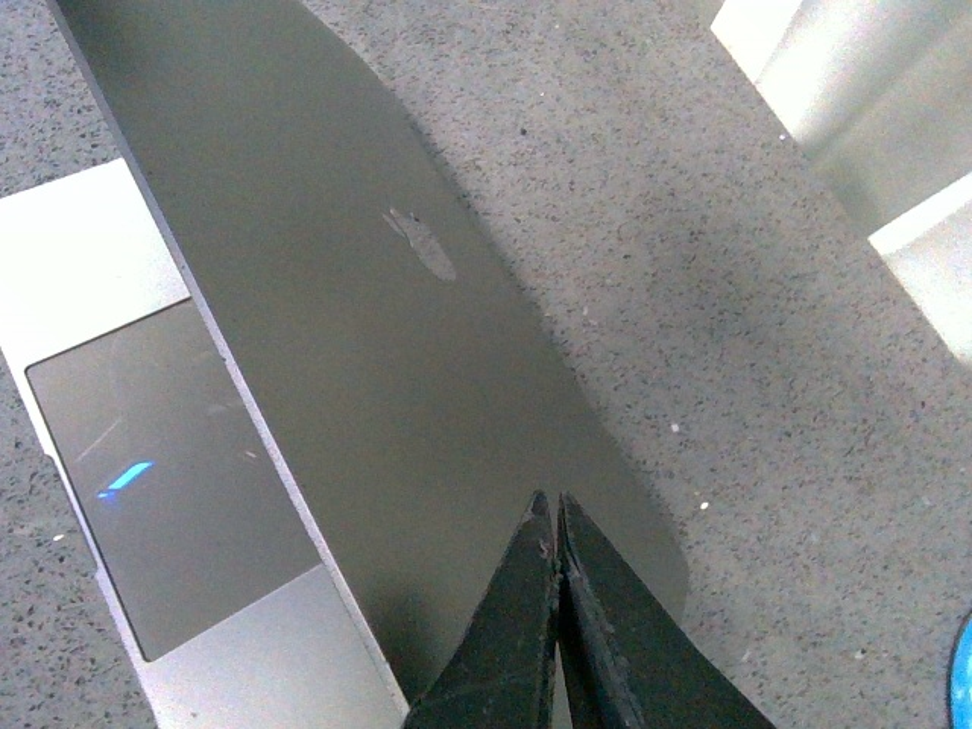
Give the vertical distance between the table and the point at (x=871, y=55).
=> 5.9 centimetres
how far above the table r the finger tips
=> 17.9 centimetres
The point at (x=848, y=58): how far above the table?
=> 5.3 centimetres
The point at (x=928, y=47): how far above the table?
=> 7.0 centimetres
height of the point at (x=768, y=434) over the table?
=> 0.0 centimetres
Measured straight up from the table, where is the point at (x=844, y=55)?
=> 5.4 centimetres
